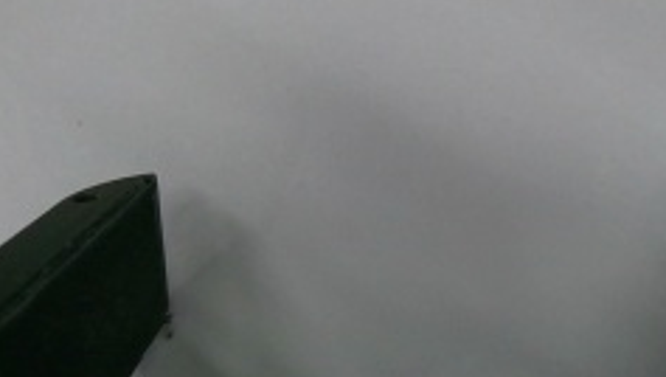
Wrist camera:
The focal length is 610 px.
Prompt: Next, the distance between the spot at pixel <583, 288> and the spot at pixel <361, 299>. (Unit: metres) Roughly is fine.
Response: 0.04 meters

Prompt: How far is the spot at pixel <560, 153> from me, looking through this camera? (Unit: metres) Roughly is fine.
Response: 0.11 meters

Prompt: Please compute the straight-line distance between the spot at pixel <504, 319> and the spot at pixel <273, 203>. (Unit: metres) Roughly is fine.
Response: 0.05 meters

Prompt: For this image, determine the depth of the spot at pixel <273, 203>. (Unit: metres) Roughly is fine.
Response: 0.12 meters

